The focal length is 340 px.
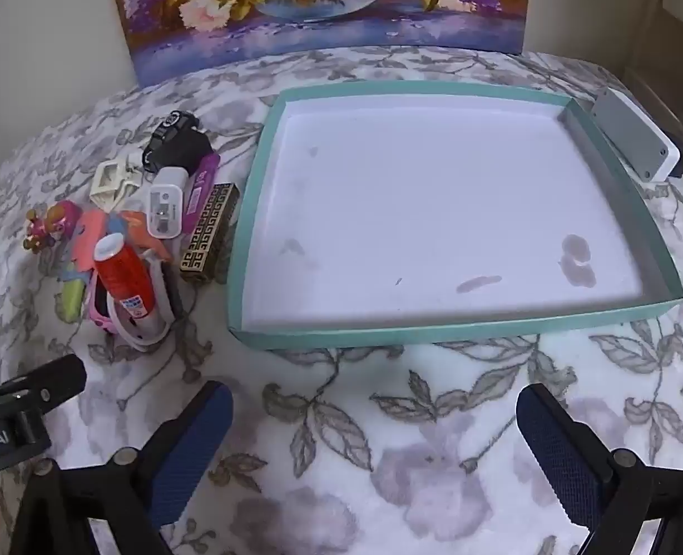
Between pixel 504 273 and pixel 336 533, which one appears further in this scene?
pixel 504 273

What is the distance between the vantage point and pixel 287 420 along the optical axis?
173 mm

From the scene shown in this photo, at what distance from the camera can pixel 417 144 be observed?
0.872 feet

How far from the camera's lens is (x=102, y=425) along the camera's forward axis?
177 millimetres

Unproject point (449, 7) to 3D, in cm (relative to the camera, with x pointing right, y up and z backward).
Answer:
(13.2, 36.0, -33.0)

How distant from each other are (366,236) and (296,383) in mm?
104

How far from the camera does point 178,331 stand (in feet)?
0.681

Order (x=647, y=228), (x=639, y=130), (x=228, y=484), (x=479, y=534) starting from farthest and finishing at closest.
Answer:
(x=639, y=130)
(x=647, y=228)
(x=228, y=484)
(x=479, y=534)

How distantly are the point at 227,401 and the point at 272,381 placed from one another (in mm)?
85

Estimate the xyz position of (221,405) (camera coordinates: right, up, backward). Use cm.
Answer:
(-3.9, -4.0, -9.8)

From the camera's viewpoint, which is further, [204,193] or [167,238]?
[204,193]

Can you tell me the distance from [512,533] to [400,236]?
19.5cm

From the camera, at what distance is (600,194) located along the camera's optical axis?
0.736ft

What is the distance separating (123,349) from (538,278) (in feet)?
0.948

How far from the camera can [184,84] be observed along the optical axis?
1.318 feet

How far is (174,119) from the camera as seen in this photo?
0.951 ft

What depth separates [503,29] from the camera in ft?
1.110

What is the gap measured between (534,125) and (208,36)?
1.471 ft

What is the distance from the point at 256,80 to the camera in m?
0.366

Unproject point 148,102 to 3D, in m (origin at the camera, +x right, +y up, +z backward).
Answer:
(-0.290, 0.257, -0.397)

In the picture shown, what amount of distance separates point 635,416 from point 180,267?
315 millimetres

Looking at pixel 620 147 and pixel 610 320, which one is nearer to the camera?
pixel 610 320

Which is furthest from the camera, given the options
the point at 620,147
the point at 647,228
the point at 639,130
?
the point at 620,147
